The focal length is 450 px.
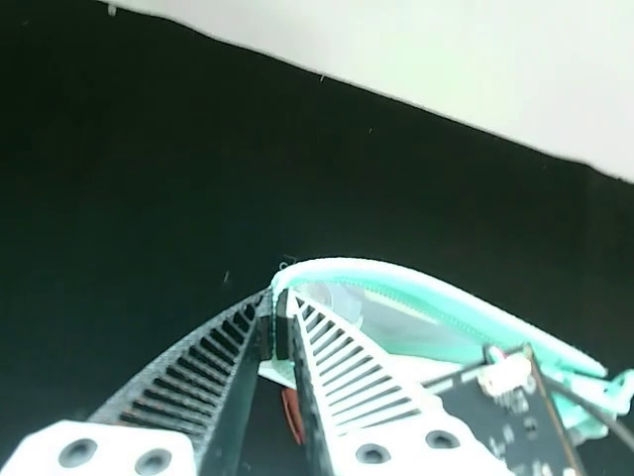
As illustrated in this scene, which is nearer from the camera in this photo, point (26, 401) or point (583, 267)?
point (26, 401)

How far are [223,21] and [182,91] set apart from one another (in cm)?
5.6

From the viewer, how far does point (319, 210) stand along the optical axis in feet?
0.940

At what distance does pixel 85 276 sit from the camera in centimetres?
25.0

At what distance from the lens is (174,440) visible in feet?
0.235

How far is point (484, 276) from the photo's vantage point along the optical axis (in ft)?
1.018

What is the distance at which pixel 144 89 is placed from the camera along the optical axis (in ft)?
0.882

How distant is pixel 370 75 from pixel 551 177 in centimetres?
15.3

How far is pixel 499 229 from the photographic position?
12.50 inches

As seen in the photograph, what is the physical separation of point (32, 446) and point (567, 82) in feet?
1.284

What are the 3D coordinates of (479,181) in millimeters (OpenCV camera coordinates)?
(122, -35, 317)

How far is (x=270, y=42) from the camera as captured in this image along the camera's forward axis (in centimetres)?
29.3

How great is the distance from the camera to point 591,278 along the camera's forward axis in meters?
0.334

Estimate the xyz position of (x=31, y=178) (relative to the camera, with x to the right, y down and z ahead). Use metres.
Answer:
(-0.152, -0.030, 0.249)

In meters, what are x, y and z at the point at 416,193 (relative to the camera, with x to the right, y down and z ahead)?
(0.074, -0.026, 0.304)

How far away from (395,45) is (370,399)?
28.0cm

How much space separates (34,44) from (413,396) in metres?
0.282

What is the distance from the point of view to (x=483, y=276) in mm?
310

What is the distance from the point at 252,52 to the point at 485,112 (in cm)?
17.0
